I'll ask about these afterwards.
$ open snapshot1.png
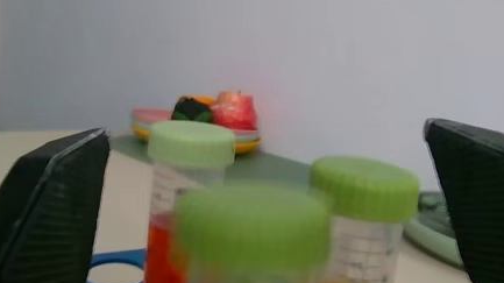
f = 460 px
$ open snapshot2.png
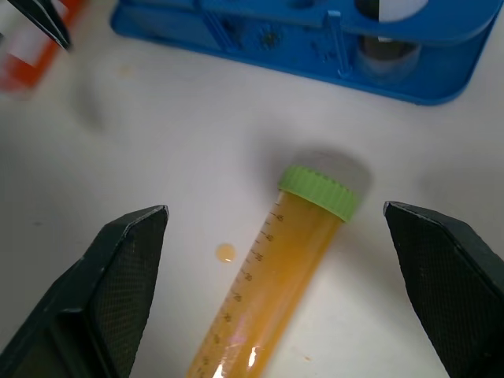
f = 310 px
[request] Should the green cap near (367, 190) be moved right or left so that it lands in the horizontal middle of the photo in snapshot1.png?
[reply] Left.
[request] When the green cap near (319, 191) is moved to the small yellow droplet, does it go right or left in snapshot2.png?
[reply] Left.
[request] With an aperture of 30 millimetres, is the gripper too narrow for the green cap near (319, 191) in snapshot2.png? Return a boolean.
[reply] False
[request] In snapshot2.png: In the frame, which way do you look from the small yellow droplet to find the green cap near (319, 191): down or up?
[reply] Up.
